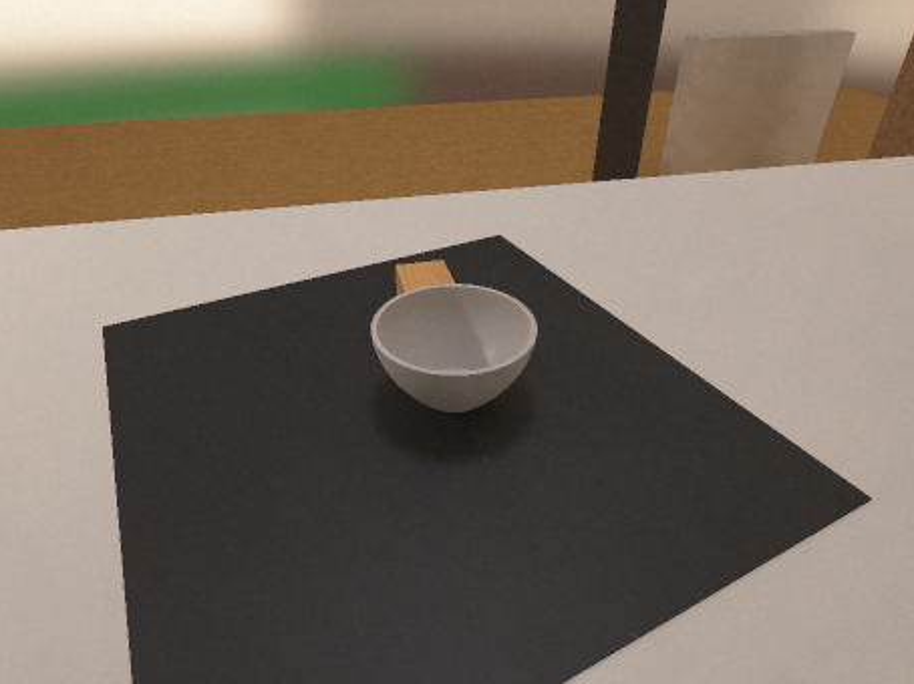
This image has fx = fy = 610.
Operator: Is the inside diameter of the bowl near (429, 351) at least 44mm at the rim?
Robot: yes
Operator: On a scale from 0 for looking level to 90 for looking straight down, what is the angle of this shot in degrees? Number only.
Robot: 35
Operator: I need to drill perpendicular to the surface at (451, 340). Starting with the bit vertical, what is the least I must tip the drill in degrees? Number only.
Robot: 54
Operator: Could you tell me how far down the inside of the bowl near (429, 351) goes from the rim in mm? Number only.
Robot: 50
